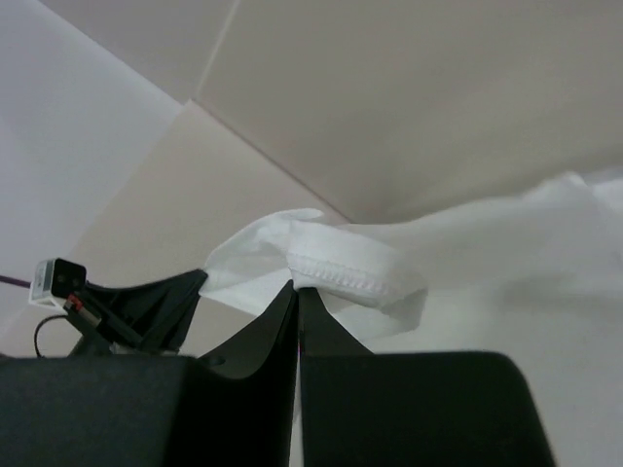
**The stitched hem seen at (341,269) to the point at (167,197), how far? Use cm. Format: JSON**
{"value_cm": 73.0}

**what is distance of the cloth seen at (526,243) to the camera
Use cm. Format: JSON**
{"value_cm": 56.2}

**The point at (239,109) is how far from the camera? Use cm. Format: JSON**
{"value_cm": 79.3}

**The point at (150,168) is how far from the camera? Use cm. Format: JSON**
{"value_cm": 79.1}

